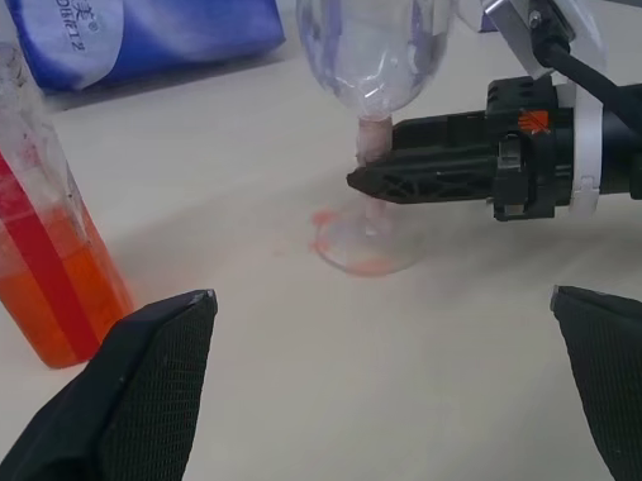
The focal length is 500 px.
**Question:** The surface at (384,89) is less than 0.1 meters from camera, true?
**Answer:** no

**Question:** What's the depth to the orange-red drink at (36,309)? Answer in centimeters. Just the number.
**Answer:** 21.9

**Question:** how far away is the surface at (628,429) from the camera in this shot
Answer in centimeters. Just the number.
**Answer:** 7.3

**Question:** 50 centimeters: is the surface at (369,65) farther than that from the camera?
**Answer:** no

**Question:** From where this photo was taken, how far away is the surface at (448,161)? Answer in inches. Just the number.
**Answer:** 9.3

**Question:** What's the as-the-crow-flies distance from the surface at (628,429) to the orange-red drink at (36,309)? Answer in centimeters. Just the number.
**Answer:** 22.4

